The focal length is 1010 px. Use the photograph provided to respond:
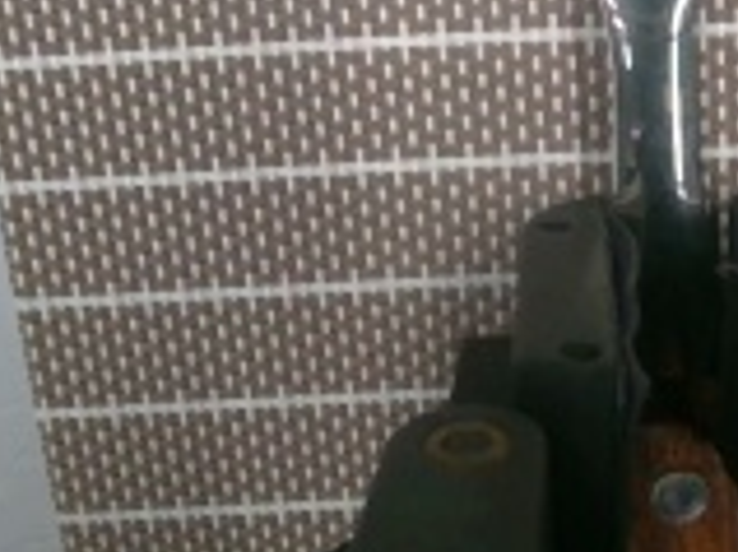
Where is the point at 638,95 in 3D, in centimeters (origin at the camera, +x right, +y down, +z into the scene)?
(2.4, -1.6, 8.8)

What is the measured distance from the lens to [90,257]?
0.383ft

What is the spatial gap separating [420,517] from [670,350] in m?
0.04

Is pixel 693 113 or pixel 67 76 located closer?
pixel 693 113

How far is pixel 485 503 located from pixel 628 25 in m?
0.04

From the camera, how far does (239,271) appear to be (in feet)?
0.38

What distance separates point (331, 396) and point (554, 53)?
1.80 inches

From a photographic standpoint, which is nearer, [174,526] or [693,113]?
[693,113]

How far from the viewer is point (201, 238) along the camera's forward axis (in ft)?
0.37

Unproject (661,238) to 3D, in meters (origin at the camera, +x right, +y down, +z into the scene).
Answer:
(0.025, -0.003, 0.085)

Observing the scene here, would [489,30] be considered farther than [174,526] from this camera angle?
No

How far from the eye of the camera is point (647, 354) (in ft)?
0.29

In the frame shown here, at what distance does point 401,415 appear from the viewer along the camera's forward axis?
11.7cm

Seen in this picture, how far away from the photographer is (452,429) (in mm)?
72

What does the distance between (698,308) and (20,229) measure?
7.2cm

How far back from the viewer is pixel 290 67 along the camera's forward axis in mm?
106

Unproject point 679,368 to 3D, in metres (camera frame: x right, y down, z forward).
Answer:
(0.028, 0.009, 0.088)

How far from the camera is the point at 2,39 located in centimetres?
11.1

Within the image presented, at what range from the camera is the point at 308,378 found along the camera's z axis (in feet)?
0.39
